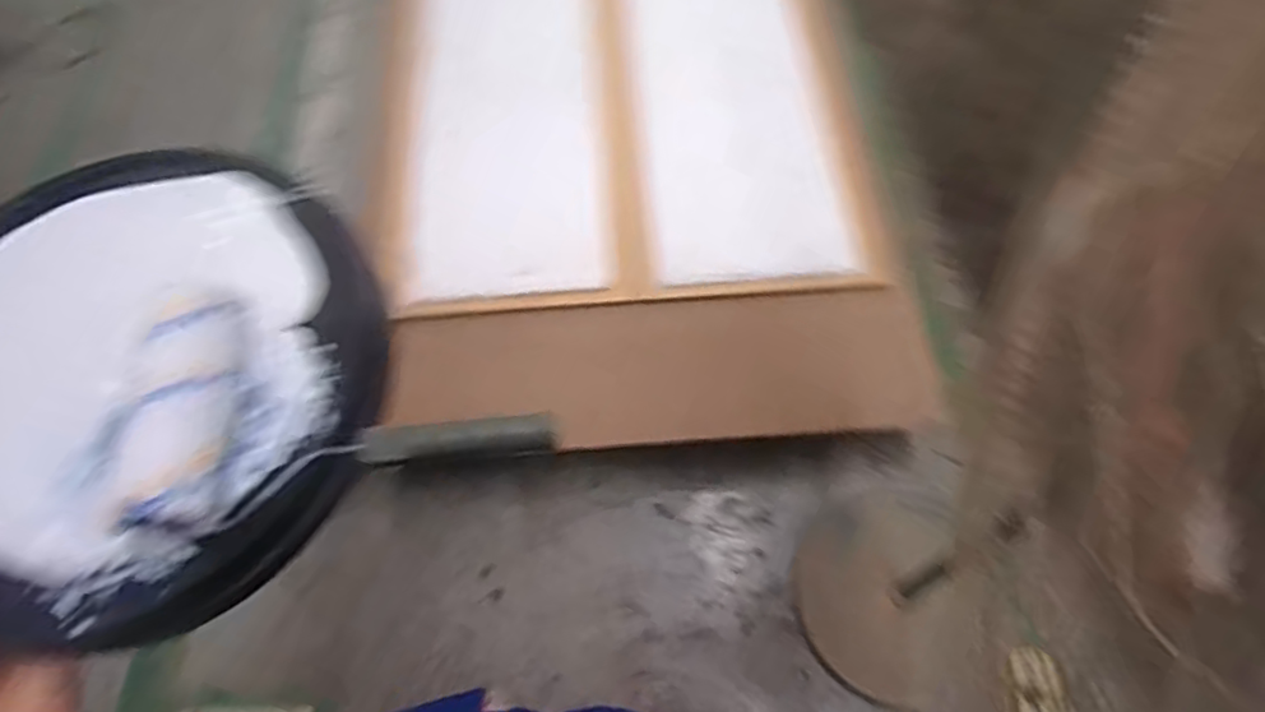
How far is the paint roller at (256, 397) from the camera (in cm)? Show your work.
Edge pixels: (113, 525), (553, 421)
Real size ≈ 24.7 cm
Size in the image = √((553 - 113)² + (525 - 421)²) = 452 px
Focal length ≈ 750 px
Distance from the camera = focal length × real size / size in the image = 750 × 24.7 / 452 = 41.0 cm
